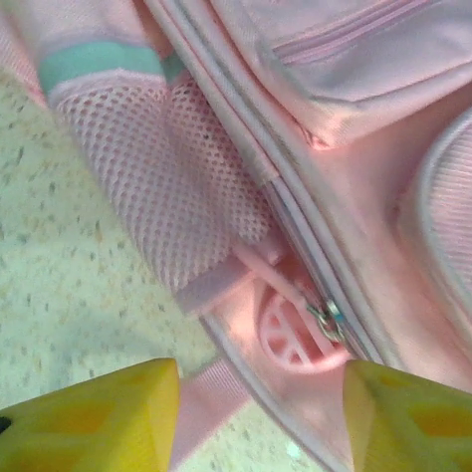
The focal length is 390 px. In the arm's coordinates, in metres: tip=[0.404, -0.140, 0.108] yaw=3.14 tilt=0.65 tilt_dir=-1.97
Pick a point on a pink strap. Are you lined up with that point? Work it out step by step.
Pink strap: pixel (211, 395)
Going straight down, the gripper lands at: (205, 333)
Offset right in the image ≈ 0.003 m
Offset up in the image ≈ -0.028 m
Image right, in the arm's axes = (cos(yaw), sin(yaw)) = (cos(3.14), sin(3.14)) = (-1.000, 0.002)
Image up, in the arm's axes = (-sin(yaw), cos(yaw)) = (-0.002, -1.000)
Move = offset right × image right + offset up × image up = 0.003 × (-1.000, 0.002) + (-0.028) × (-0.002, -1.000) = (-0.003, 0.028) m
New position = tip + move = (0.404, -0.140) + (-0.003, 0.028) = (0.401, -0.112) m
Distance to move = √((-0.003)² + 0.028²) = 0.028 m
Lined up (within 0.02 m)? 0.028 ≥ 0.02, so no
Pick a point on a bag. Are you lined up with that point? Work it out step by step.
Bag: pixel (307, 253)
Going straight down, the gripper lands at: (205, 333)
Offset right in the image ≈ 0.022 m
Offset up in the image ≈ 0.033 m
Image right, in the arm's axes = (cos(yaw), sin(yaw)) = (cos(3.14), sin(3.14)) = (-1.000, 0.002)
Image up, in the arm's axes = (-sin(yaw), cos(yaw)) = (-0.002, -1.000)
Move = offset right × image right + offset up × image up = 0.022 × (-1.000, 0.002) + 0.033 × (-0.002, -1.000) = (-0.022, -0.033) m
New position = tip + move = (0.404, -0.140) + (-0.022, -0.033) = (0.382, -0.173) m
Distance to move = √((-0.022)² + (-0.033)²) = 0.040 m
Lined up (within 0.02 m)? 0.040 ≥ 0.02, so no
